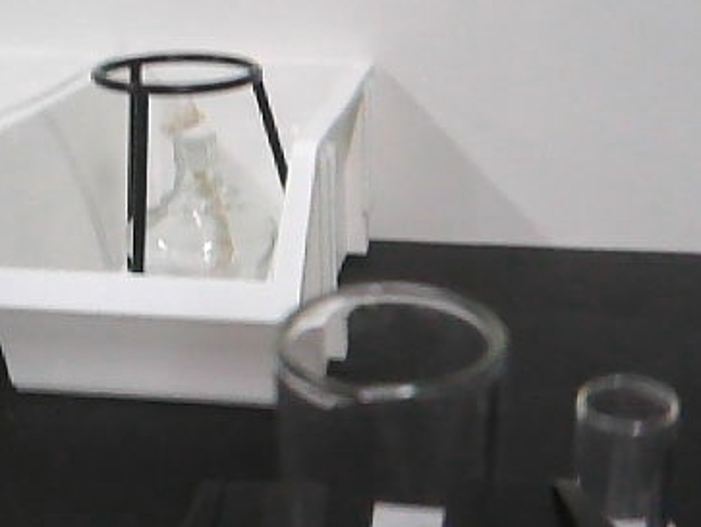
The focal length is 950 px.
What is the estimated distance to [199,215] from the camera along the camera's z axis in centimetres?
49.1

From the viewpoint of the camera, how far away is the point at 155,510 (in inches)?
14.22

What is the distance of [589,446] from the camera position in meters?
0.140

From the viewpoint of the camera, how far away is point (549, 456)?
0.390 m

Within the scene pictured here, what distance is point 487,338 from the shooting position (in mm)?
105

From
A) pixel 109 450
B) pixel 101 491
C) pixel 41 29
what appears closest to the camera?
pixel 101 491

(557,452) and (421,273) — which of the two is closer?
(557,452)

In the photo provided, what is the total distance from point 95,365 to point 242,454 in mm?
85

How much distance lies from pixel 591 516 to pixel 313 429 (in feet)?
0.101

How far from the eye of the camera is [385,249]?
60.4 cm

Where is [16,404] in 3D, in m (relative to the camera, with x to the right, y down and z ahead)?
(-0.149, 0.064, 0.435)

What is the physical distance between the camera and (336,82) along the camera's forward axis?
56.8cm

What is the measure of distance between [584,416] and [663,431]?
0.012m

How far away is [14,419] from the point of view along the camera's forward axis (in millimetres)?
423

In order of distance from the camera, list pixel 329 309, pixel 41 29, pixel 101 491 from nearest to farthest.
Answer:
pixel 329 309 → pixel 101 491 → pixel 41 29

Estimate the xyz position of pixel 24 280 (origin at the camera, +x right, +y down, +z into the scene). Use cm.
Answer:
(-13.6, 0.8, 40.7)

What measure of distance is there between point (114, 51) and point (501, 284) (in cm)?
27.8

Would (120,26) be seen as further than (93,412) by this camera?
Yes

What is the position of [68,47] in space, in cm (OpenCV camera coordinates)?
(-17.4, -13.4, 60.8)

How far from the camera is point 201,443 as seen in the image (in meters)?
0.404

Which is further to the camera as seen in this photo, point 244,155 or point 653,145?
point 653,145

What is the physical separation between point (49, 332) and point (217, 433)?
0.087m

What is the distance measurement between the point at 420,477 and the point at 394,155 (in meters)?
0.512
